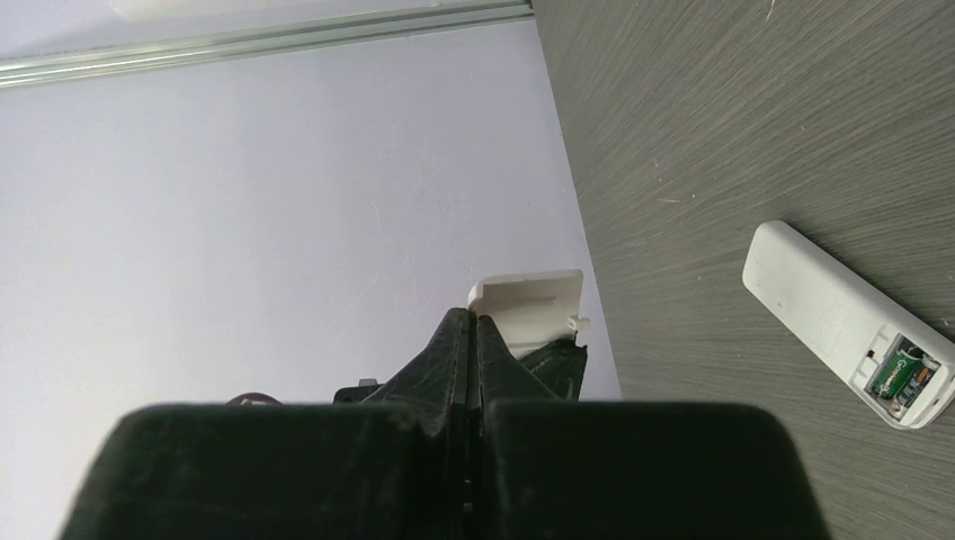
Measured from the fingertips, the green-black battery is 23 cm away.
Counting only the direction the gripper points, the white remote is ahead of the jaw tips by 7 cm.
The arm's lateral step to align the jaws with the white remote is 20 cm to the right.
